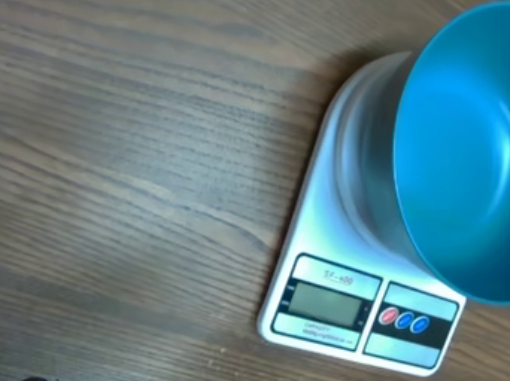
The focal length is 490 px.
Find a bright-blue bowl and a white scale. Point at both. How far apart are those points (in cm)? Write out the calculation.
Bright-blue bowl: pixel (503, 145), depth ≈ 33.8 cm
White scale: pixel (337, 302), depth ≈ 32.5 cm
Difference in the image plane ≈ 16.0 cm
Depth difference = 33.8 - 32.5 = 1.3 cm
Straight-line distance = √(difference in the image plane² + depth difference²) = √(16.0² + 1.3²) = 16.1 cm
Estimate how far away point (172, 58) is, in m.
0.288
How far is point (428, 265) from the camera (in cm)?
24.9
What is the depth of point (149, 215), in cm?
29.0
